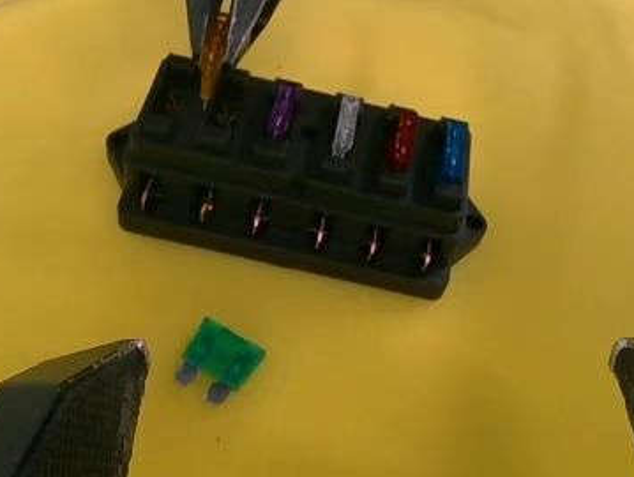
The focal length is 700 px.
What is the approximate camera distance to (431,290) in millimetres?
188

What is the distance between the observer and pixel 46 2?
0.250 meters

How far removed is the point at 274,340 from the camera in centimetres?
18.1

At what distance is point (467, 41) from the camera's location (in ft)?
0.889

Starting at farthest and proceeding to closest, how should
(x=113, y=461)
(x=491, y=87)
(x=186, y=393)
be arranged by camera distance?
(x=491, y=87), (x=186, y=393), (x=113, y=461)

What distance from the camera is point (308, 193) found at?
178 mm

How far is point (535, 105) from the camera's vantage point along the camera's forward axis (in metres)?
0.254

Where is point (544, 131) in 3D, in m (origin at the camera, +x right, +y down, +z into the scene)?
(0.079, -0.037, 0.245)

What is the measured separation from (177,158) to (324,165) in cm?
3.7

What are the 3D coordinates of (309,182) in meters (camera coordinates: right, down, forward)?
(-0.002, -0.014, 0.176)

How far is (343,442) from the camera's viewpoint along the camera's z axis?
163 mm

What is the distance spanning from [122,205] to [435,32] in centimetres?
14.6

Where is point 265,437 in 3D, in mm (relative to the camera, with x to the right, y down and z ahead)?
(-12, 47, 162)

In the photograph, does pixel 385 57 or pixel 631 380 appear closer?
pixel 631 380

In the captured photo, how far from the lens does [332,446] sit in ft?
0.533

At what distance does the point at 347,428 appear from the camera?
0.166m

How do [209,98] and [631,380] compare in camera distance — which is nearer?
[631,380]

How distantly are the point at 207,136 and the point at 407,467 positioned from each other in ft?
0.311

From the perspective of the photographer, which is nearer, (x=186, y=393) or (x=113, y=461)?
(x=113, y=461)

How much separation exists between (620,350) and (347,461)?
0.078 metres

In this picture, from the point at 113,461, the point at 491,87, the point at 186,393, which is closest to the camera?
the point at 113,461

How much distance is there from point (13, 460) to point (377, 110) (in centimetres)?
15.1

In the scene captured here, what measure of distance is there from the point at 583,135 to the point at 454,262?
87mm
